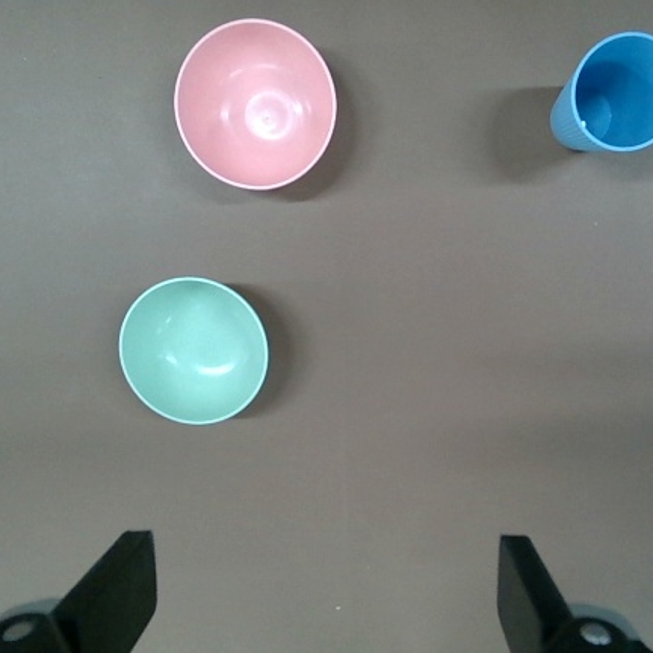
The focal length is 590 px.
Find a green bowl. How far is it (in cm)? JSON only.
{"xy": [194, 354], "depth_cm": 57.8}
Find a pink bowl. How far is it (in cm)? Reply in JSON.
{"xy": [254, 102], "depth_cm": 52.2}
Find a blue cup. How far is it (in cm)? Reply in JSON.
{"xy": [620, 102], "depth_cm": 50.5}
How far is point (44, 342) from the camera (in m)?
0.584
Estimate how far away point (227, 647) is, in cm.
63.8
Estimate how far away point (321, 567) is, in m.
0.616
